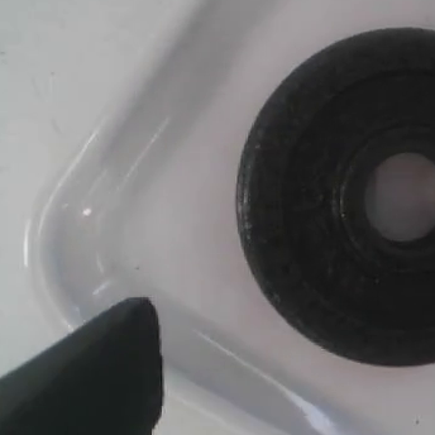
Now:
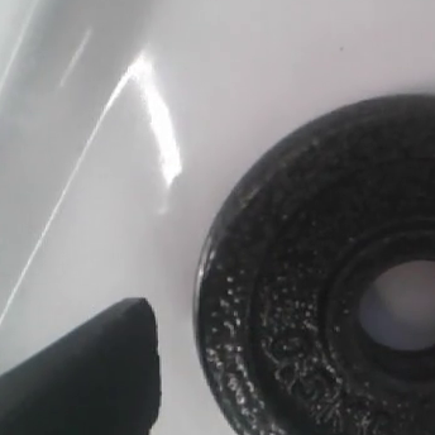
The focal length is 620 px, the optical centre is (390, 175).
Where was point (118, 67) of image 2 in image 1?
[261, 12]
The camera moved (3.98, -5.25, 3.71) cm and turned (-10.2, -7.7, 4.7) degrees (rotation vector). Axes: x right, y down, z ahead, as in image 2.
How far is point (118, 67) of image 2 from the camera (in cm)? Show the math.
In image 1: (261, 12)
Lens distortion: small
With the camera's turn undone = (261, 12) rotated by (10.2, 7.7, -4.7) degrees = (323, -100)
Parallax in x = 323 - 118 = 205 px
Pixels from centre = 323 - 390 = -67 px
Depth = (focal length * move right - pixels from centre * move ahead) / parallax = (620 * 3.98 - (-67) * 3.71) / 205 = (2467.6 - (-248.57)) / 205 = 2716.17 / 205 = 13.2 cm
